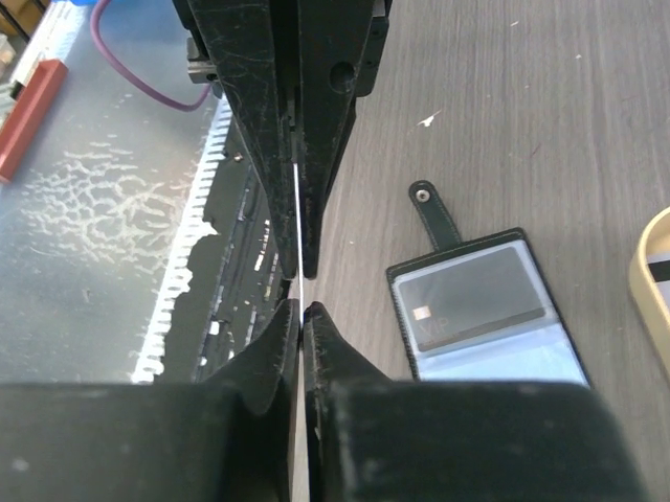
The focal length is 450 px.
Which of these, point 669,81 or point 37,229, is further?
point 37,229

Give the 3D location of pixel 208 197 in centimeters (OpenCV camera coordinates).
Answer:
(-12.7, -5.4, 45.0)

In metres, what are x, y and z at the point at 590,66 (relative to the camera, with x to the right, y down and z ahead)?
(0.204, -0.148, 0.373)

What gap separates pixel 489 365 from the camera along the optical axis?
0.971ft

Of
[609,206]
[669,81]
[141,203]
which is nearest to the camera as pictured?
[609,206]

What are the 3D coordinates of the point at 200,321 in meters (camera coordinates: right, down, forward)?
(-0.118, 0.062, 0.391)

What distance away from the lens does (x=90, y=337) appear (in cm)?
42.7

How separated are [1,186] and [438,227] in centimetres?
59.5

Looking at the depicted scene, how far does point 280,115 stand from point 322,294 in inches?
9.40

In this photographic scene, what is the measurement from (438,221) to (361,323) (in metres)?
0.10

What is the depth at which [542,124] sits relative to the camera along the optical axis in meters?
0.37

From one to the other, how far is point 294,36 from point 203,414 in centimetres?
12.1

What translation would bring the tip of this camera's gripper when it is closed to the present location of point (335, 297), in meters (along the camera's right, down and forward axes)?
(0.012, 0.017, 0.214)

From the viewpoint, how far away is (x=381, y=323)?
341 mm

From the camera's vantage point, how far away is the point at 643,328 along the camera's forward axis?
28.5 cm

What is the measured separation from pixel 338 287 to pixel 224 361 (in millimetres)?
113

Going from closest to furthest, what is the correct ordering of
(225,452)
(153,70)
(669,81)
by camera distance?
(225,452) < (669,81) < (153,70)

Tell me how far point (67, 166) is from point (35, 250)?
0.386 feet

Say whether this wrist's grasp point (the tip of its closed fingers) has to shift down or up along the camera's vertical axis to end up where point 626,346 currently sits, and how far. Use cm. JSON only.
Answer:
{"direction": "down", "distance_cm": 3.9}

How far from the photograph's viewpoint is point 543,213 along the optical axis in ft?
1.10

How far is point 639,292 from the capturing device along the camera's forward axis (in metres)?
0.27

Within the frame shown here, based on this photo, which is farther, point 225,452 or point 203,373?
point 203,373

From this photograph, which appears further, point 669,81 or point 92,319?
point 92,319

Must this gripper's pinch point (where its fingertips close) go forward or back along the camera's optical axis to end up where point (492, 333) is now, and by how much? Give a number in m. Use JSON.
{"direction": "forward", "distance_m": 0.155}

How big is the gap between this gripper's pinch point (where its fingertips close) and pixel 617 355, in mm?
232

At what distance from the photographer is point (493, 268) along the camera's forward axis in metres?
0.32

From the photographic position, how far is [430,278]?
333 millimetres
